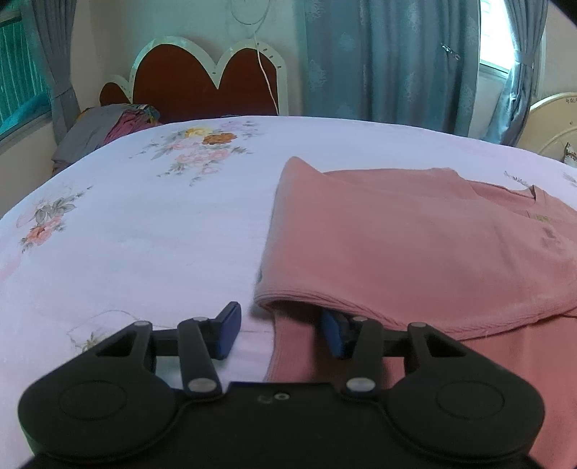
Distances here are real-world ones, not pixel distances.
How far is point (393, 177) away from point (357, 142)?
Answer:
Approximately 5.2 inches.
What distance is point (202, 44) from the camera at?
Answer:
Approximately 45.9 inches.
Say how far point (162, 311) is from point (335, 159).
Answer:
Approximately 11.2 inches.
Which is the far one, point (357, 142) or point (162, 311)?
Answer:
Point (357, 142).
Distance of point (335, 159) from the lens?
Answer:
Approximately 13.5 inches.
